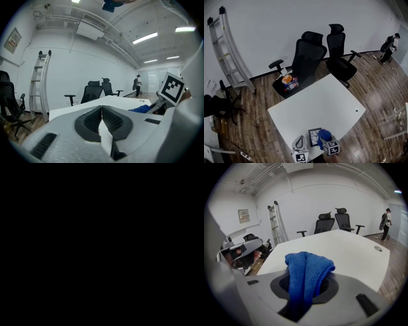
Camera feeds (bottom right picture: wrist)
1. Taking the spot at (x=323, y=219) as the reference, how far behind it is the spot at (x=305, y=220) in depth?
49.2 centimeters.
2. how far is the spot at (x=314, y=239) from the spot at (x=320, y=223) in real life
88.2 centimeters.
3. Using depth, how far is the spot at (x=336, y=216) from the spot at (x=272, y=268)?
137.4 centimeters.
4. Looking at this photo, what's the depth of the spot at (x=320, y=223)?
112.0 centimeters.
5. Distance of the spot at (x=314, y=239) from the lens?
43.0 centimeters.
6. Which one is more in the foreground, the spot at (x=272, y=217) or the spot at (x=272, y=268)?
The spot at (x=272, y=268).
